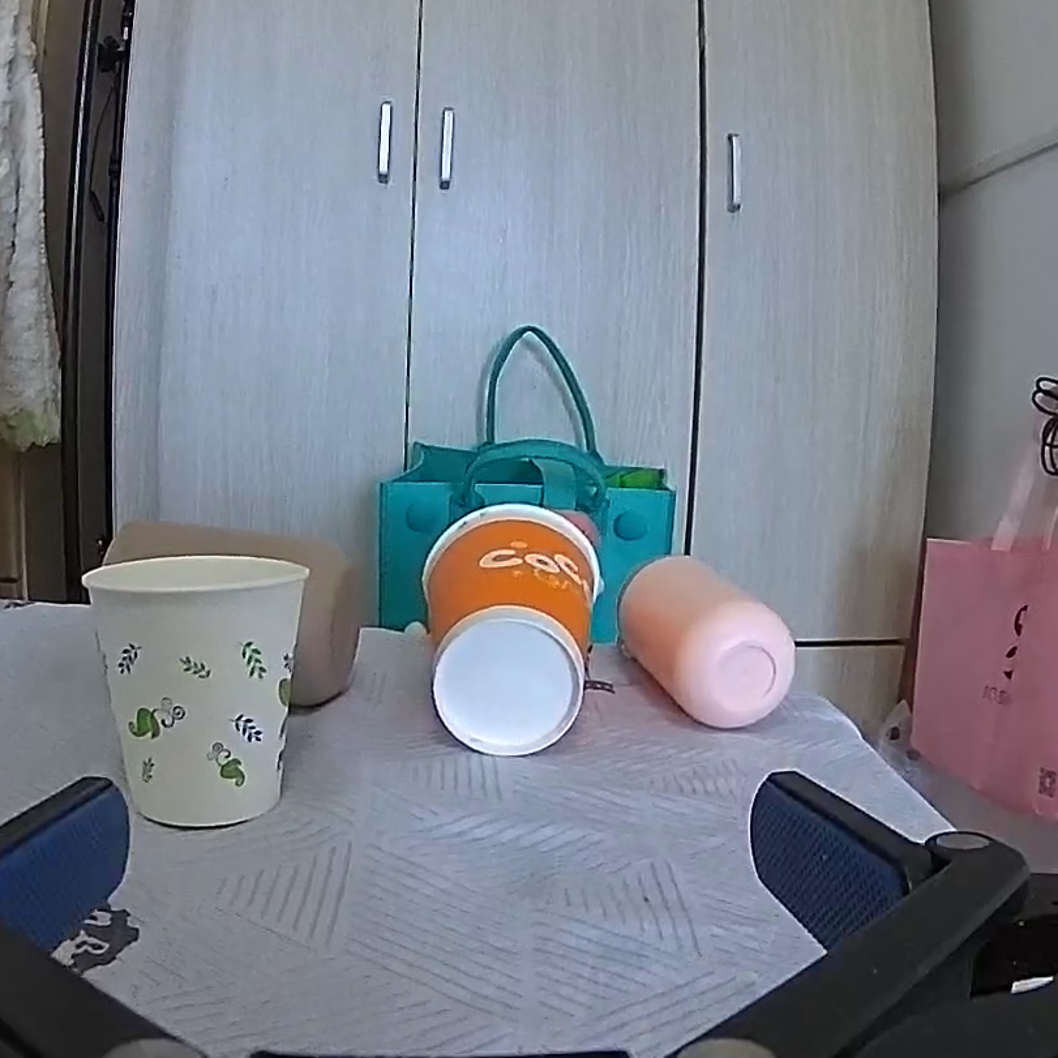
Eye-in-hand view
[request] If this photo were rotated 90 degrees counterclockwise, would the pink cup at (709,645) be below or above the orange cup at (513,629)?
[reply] Above
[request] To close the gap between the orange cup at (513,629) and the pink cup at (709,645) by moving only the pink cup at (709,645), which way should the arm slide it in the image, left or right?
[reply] Left
